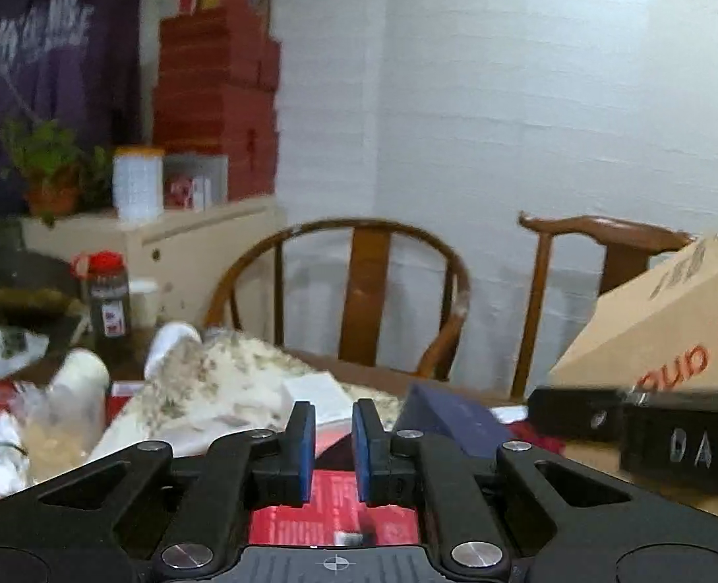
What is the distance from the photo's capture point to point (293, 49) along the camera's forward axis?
1.45 m

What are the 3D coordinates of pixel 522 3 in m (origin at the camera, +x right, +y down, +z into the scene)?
(0.470, -0.806, 1.159)

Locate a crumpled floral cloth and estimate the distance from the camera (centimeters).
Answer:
(234, 375), 63.4 centimeters

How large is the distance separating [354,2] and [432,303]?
0.97 metres

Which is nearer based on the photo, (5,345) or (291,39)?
(5,345)

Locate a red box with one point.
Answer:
(333, 510)

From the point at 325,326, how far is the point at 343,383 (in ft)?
3.01

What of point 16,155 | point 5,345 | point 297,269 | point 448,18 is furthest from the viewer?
point 297,269

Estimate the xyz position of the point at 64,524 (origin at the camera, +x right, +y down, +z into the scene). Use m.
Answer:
(-0.043, 0.035, 0.058)

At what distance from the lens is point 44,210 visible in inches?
40.30

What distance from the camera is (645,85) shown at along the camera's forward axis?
1.11 metres

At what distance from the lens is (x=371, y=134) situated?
1.46m

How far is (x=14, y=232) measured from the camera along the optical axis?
105.7 cm

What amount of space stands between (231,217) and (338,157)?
41.8cm

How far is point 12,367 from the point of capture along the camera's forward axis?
69.6 cm

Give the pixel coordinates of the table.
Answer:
(346, 368)

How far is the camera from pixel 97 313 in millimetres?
664

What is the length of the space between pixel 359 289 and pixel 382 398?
2.624ft

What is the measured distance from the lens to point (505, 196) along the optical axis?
4.416ft

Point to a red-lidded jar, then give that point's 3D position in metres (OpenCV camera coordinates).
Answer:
[107,296], at (-0.374, 0.007, 0.665)

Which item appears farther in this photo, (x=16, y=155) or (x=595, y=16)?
(x=595, y=16)
